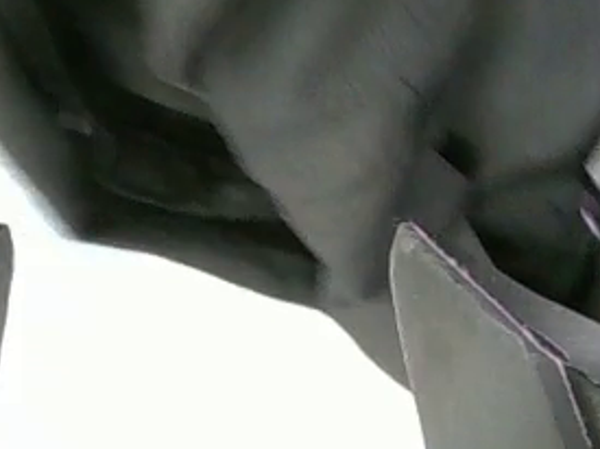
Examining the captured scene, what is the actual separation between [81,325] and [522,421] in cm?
48.0

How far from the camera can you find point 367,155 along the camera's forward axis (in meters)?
0.250

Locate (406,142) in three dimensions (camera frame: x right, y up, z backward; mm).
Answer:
(31, 25, -257)

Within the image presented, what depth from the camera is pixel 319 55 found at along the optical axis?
0.224 m

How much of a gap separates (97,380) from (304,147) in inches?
13.20

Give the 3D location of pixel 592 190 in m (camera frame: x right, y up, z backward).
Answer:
(0.122, 0.015, -0.375)

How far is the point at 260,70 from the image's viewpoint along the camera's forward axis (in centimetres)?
22.5

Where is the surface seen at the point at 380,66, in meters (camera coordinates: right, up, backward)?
(0.021, 0.043, -0.231)

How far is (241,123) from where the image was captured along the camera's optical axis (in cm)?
24.2

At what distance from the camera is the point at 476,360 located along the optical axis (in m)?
0.113

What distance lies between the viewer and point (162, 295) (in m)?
0.516

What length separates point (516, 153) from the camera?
12.63 inches

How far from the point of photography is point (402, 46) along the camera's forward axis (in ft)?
0.751

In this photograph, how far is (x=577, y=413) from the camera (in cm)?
8.4
